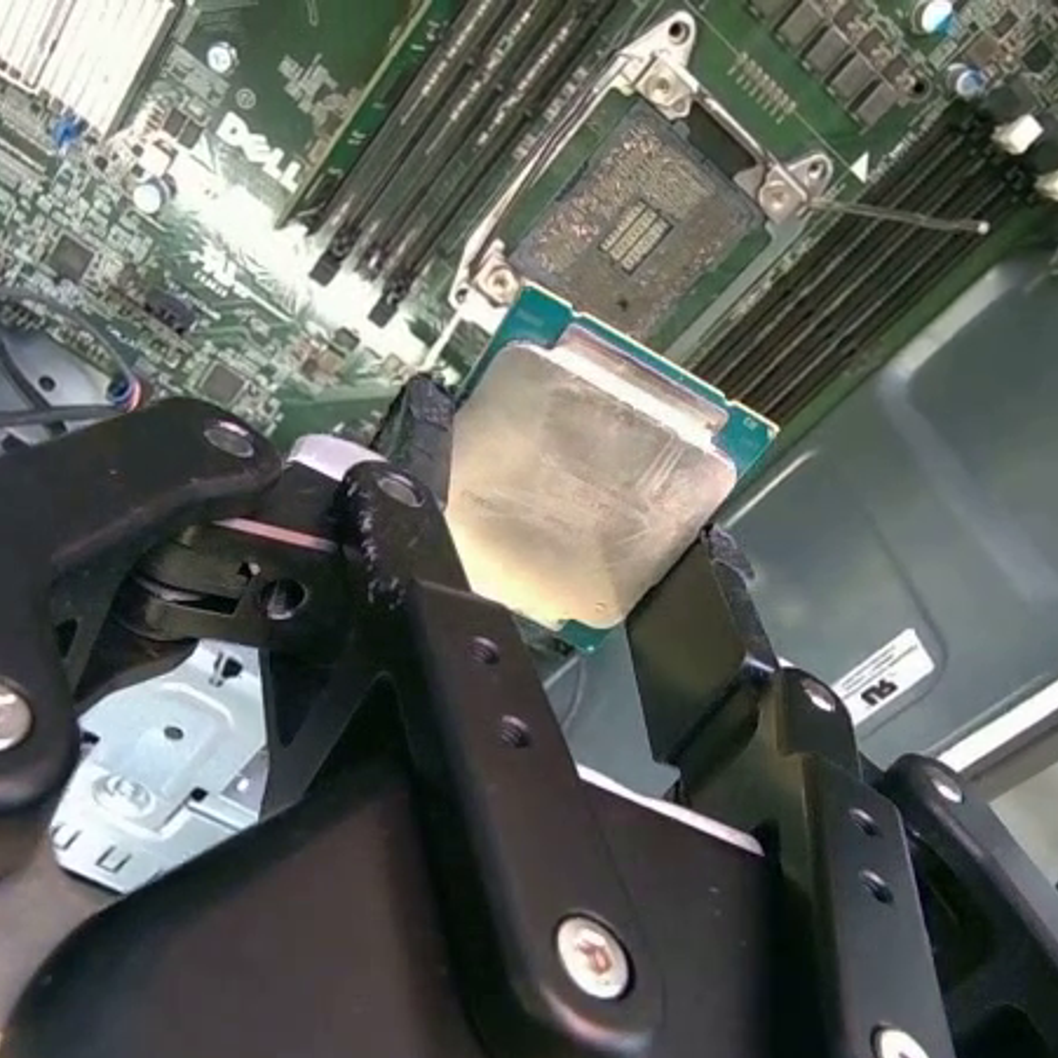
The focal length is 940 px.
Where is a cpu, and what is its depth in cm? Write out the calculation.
Pixel: (585, 482)
Edges: (458, 406), (687, 544)
Size in the image = sqrt((687 - 458)**2 + (544 - 406)**2) = 267 px
Physical size ~ 4.2 cm
Distance = focal length * physical size / size in the image = 940 * 4.2 / 267 = 14.8 cm
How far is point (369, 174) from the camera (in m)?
0.266
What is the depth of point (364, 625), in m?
0.096
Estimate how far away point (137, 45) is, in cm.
24.6
